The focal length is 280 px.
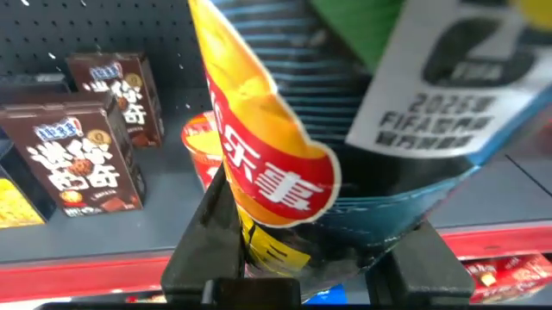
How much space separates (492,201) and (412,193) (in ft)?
1.518

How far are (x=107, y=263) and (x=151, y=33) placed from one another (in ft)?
1.098

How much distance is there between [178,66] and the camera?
1.570ft

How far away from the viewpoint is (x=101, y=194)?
0.336 metres

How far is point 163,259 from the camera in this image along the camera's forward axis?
32.5 cm

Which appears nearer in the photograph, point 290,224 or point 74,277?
point 290,224

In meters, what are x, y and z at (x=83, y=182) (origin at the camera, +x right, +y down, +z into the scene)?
(-0.217, 0.028, 0.320)

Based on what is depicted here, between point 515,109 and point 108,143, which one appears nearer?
point 515,109

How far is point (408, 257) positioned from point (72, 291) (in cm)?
37.8

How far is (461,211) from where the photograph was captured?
391mm

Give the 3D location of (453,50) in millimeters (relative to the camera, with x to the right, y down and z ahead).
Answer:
(21, -13, 33)

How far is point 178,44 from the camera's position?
455 millimetres

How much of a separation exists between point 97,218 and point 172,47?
0.279 meters

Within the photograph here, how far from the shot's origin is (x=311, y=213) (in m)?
0.057

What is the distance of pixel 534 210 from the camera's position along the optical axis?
1.312 ft

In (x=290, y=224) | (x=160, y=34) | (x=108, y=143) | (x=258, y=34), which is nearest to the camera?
(x=258, y=34)

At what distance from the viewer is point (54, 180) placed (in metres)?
0.313

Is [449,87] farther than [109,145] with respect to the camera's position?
No

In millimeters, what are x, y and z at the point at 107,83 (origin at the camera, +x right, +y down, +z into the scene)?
(-223, -97, 376)

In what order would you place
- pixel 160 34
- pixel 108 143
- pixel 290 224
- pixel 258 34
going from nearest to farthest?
pixel 258 34 → pixel 290 224 → pixel 108 143 → pixel 160 34

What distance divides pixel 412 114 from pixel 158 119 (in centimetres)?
44.9

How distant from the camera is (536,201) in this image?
41.1 cm

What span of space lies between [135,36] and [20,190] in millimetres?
267
